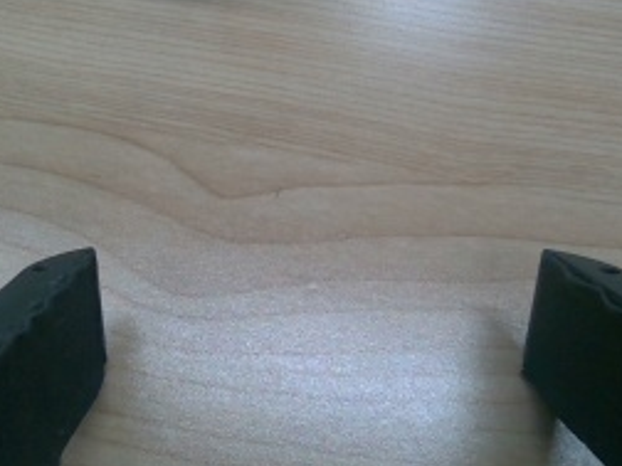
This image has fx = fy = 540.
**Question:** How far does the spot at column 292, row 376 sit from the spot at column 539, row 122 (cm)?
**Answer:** 8.9 centimeters

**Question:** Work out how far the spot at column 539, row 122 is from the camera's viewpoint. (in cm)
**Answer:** 13.8 centimeters

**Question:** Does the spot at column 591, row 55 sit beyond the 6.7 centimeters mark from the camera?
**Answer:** yes

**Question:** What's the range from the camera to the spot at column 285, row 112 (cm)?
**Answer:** 13.4 centimeters

